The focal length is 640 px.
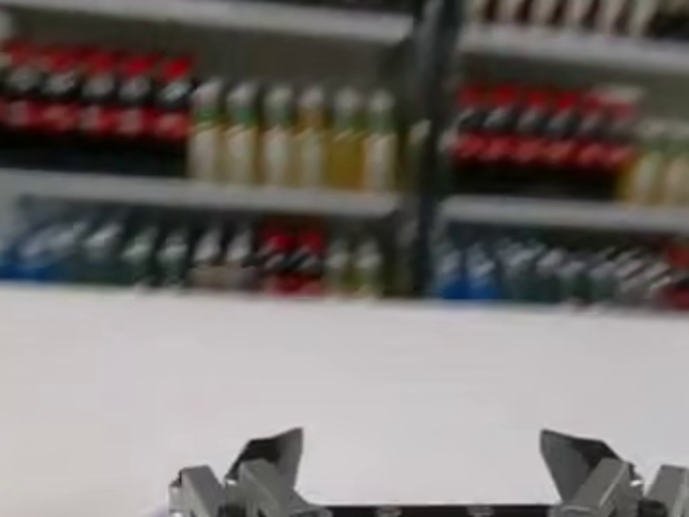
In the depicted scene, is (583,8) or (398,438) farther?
(583,8)

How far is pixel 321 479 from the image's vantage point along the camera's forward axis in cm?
37.3

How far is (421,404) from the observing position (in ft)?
1.507

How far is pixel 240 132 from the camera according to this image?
4.432ft

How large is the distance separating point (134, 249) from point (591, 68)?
1.214 metres

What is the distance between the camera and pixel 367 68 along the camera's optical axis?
160.2cm

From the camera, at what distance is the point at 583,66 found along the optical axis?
1.629 meters

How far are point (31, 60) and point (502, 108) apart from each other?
97.1 centimetres

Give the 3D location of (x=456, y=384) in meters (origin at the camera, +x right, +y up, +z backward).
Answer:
(0.088, -0.099, -0.490)

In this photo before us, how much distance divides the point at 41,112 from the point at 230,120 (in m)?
0.367

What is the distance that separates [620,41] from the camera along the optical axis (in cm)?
135.3

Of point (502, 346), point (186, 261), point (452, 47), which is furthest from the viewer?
point (186, 261)

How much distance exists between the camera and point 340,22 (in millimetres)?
1295

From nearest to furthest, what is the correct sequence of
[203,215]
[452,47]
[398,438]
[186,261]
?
1. [398,438]
2. [452,47]
3. [186,261]
4. [203,215]

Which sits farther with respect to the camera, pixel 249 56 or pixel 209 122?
pixel 249 56

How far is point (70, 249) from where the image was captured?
137.8 cm

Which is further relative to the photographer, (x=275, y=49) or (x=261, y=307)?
(x=275, y=49)

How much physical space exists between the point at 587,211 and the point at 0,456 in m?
1.295

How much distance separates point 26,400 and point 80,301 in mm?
164

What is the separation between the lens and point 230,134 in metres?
1.351

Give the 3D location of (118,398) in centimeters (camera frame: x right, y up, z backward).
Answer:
(-15.4, -9.6, -44.1)

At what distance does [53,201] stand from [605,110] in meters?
1.338

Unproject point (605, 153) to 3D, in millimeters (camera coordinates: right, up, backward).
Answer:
(592, 237, -1421)
